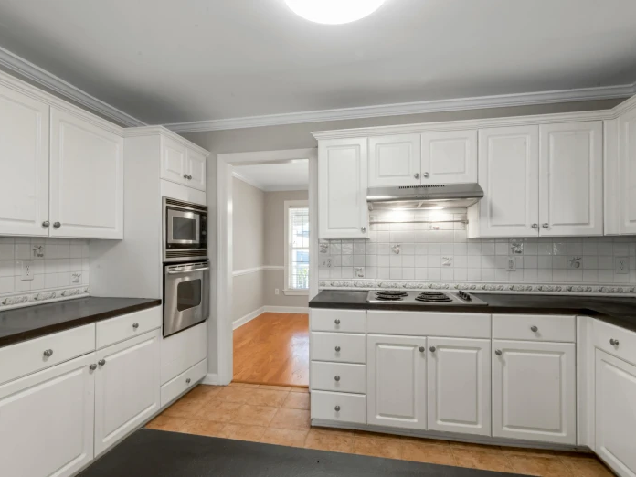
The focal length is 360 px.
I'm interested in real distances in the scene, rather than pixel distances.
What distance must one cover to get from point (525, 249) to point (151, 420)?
3125mm

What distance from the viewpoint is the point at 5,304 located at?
81.4 inches

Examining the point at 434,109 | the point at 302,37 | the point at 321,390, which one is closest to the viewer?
the point at 302,37

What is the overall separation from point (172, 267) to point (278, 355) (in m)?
1.92

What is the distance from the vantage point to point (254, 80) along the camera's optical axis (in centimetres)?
255

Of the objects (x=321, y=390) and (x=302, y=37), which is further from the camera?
(x=321, y=390)

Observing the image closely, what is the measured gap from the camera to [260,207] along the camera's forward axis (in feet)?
21.8

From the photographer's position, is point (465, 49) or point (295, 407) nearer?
point (465, 49)

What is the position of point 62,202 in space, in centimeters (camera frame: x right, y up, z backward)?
(-157, 22, -214)

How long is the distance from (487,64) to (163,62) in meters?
2.11

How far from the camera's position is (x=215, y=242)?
3.30m

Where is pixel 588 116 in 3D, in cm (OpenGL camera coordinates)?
(184, 83, -253)

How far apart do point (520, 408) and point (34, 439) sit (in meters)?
2.68

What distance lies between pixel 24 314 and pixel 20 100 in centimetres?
117

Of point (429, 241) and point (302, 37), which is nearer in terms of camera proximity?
point (302, 37)

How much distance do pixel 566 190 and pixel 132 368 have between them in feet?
10.4

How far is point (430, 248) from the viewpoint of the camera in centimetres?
301

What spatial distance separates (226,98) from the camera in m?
2.84

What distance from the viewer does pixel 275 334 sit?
5054mm

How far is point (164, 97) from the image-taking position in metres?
2.80

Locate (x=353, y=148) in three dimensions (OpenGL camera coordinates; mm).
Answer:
(269, 698, -2794)

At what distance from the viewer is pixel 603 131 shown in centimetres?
252

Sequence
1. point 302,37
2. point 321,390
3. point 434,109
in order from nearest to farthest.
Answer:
point 302,37 < point 321,390 < point 434,109
